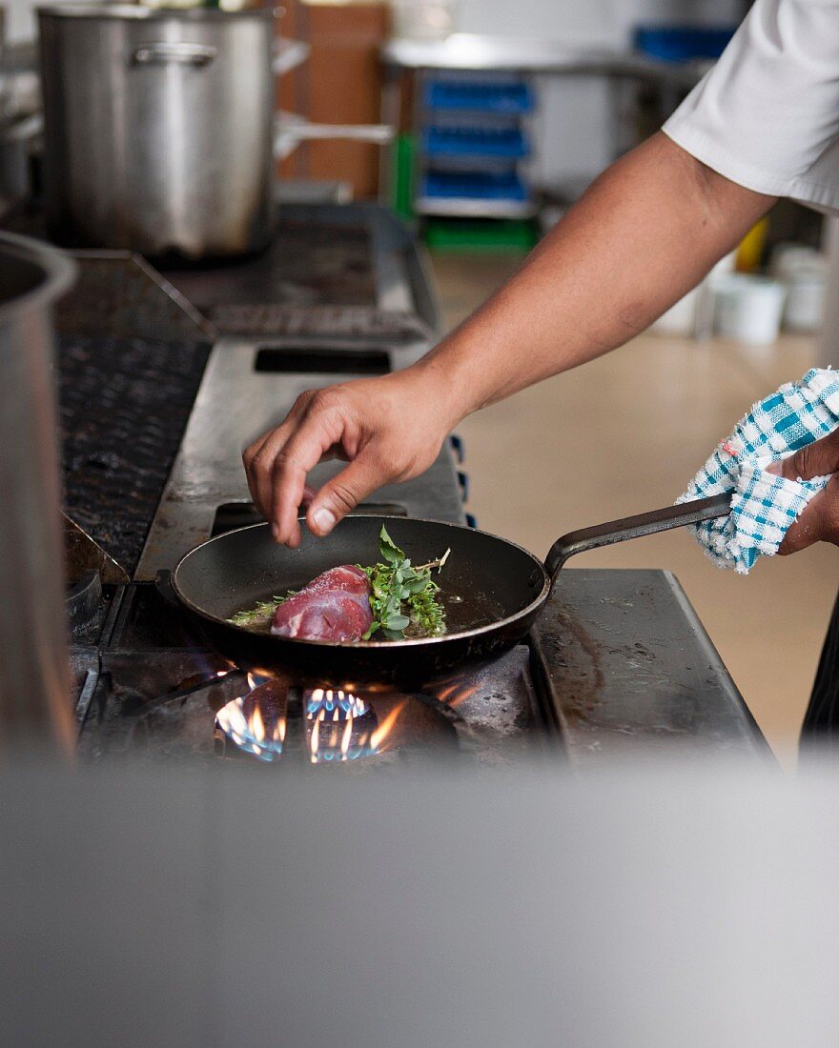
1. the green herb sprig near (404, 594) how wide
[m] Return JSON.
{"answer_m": 0.05}
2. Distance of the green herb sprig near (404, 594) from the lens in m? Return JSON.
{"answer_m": 1.38}
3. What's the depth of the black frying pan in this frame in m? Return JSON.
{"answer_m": 1.45}
